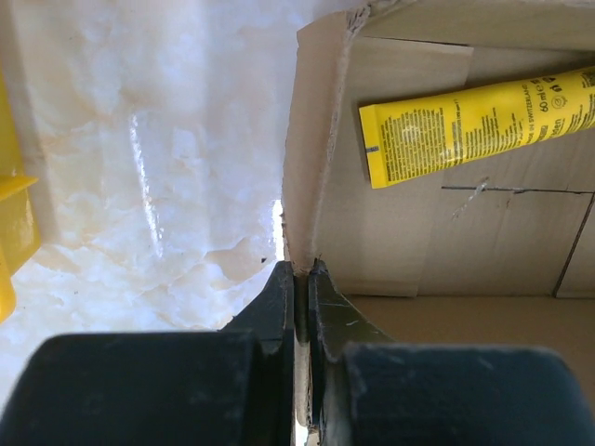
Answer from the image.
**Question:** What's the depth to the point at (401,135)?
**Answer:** 19.1 centimetres.

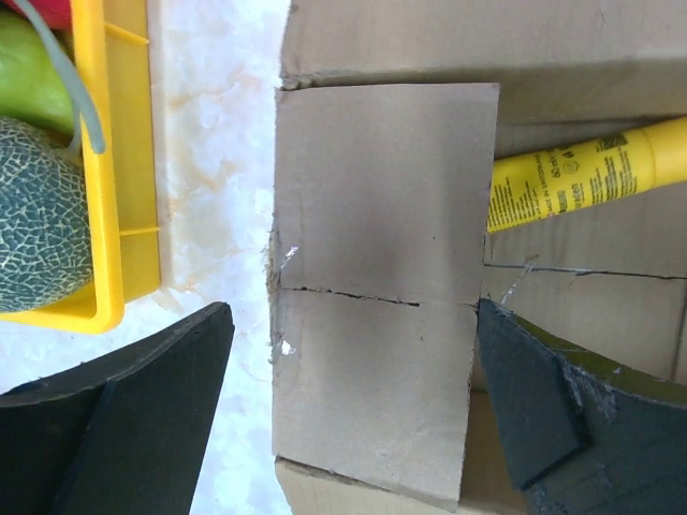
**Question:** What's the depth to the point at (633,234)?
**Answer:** 21.9 centimetres.

